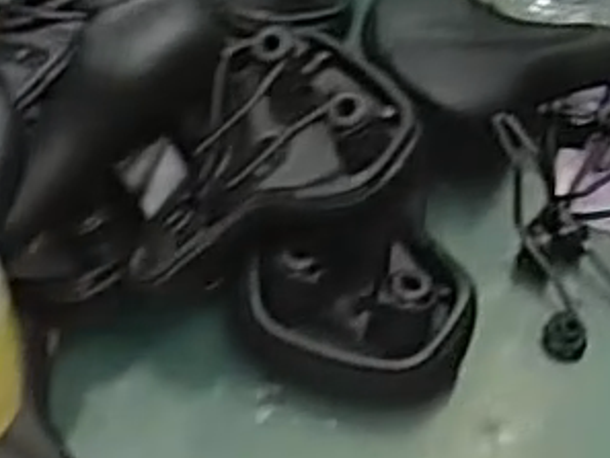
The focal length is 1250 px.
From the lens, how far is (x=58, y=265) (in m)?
0.995

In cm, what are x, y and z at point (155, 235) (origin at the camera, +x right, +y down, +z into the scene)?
(-11.6, 0.5, 96.3)

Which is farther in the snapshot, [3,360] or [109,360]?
[109,360]

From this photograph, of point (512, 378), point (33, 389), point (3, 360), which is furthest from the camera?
point (512, 378)

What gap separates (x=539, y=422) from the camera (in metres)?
0.984

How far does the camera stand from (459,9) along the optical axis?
1.133 m

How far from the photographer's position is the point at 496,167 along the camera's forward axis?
1090 millimetres

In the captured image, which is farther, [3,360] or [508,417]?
[508,417]

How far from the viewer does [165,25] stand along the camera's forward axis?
0.936m

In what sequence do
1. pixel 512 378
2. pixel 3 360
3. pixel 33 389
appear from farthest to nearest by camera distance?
pixel 512 378, pixel 33 389, pixel 3 360

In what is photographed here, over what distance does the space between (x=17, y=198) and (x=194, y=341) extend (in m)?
0.196

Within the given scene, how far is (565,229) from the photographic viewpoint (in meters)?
1.069

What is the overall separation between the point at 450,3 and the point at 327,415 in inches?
15.86

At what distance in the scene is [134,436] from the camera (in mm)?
962

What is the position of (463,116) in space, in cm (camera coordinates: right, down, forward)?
(14.0, -10.0, 110.3)

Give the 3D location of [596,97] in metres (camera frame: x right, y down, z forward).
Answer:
(0.269, -0.121, 1.153)

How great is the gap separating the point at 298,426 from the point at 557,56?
0.411 m

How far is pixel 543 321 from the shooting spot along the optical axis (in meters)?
1.038

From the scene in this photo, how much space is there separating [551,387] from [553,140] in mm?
255

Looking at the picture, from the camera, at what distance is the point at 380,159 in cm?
93.6

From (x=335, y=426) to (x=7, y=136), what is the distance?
33.4 centimetres

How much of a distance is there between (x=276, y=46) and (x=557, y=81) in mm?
305
